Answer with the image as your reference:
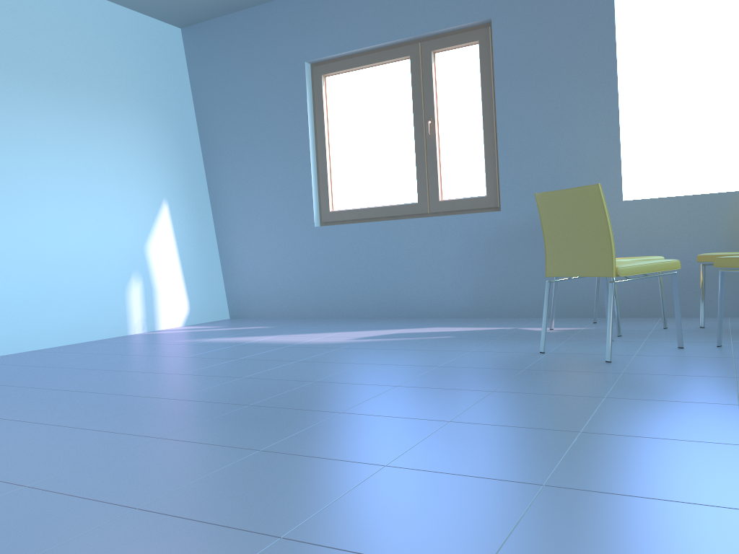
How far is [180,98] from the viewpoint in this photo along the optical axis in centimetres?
534

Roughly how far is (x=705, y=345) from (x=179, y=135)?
416 cm

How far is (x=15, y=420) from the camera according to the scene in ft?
6.86

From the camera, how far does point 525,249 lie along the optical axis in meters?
4.17

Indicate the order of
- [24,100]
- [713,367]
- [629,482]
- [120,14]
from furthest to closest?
1. [120,14]
2. [24,100]
3. [713,367]
4. [629,482]

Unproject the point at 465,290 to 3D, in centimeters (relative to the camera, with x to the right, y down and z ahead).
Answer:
(66, 9, 439)

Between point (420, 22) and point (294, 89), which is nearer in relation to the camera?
point (420, 22)

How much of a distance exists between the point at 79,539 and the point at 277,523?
1.14 ft

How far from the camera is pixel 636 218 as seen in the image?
3843mm

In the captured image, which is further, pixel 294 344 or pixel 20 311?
pixel 20 311

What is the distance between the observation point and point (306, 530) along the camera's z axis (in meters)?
1.12

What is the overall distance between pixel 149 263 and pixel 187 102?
1.53 m

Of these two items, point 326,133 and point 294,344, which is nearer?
point 294,344

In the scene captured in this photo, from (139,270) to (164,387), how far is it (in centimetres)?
238

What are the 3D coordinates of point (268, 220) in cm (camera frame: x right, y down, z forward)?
(-81, -46, 515)

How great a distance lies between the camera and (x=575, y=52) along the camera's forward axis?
13.0 feet

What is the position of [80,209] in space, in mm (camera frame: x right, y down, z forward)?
(-1949, -455, 4316)

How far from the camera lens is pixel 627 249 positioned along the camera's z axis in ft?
12.7

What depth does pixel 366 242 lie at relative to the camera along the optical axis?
4.73 m

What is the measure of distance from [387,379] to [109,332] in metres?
2.74

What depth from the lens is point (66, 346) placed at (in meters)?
4.07

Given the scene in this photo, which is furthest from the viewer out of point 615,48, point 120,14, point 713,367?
point 120,14

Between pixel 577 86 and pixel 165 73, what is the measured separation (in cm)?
325
